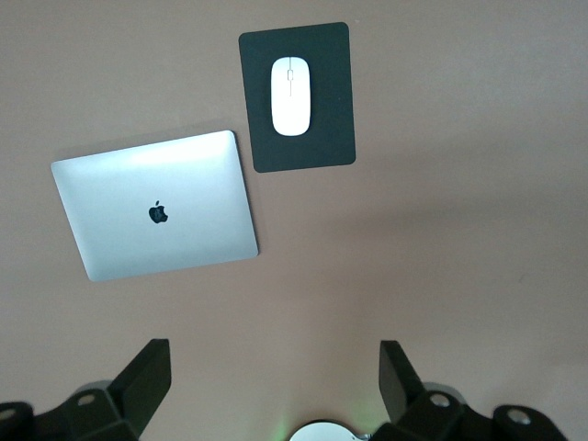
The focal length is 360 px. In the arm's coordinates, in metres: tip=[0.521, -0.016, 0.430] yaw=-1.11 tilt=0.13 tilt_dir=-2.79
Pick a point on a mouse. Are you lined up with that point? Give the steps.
Mouse: pixel (291, 96)
Going straight down, the gripper lands at: (294, 204)
Error right in the picture ≈ 0.000 m
Error up in the picture ≈ 0.168 m
Picture right, in the arm's axes = (cos(yaw), sin(yaw)) = (cos(-1.11), sin(-1.11)) = (0.445, -0.896)
Picture up, in the arm's axes = (-sin(yaw), cos(yaw)) = (0.896, 0.445)
Move = error right × picture right + error up × picture up = 0.000 × (0.445, -0.896) + 0.168 × (0.896, 0.445) = (0.151, 0.075) m
New position = tip + move = (0.521, -0.016) + (0.151, 0.075) = (0.672, 0.059) m
Distance to move = √(0.151² + 0.075²) = 0.169 m
Lined up (within 0.02 m)? 0.169 ≥ 0.02, so no
